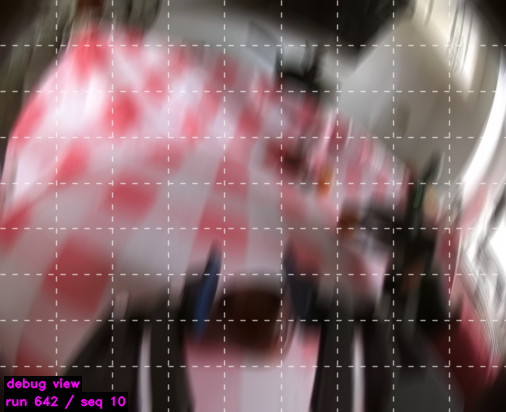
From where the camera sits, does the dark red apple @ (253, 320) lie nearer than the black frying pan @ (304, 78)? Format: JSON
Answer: {"result": true}
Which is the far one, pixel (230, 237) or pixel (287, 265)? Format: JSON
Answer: {"result": "pixel (230, 237)"}
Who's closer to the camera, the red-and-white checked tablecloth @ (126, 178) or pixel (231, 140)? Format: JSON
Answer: {"result": "red-and-white checked tablecloth @ (126, 178)"}
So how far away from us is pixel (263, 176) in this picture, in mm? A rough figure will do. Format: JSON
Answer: {"result_mm": 370}
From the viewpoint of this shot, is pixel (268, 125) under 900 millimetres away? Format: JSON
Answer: {"result": true}
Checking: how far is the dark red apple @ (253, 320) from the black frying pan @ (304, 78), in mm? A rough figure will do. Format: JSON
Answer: {"result_mm": 712}
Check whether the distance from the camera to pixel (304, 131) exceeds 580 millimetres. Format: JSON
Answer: {"result": false}
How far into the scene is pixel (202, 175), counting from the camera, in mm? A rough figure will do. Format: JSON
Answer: {"result_mm": 279}
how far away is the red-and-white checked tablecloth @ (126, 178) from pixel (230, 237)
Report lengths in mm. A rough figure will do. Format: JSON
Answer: {"result_mm": 149}
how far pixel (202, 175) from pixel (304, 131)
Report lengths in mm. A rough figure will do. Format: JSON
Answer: {"result_mm": 305}
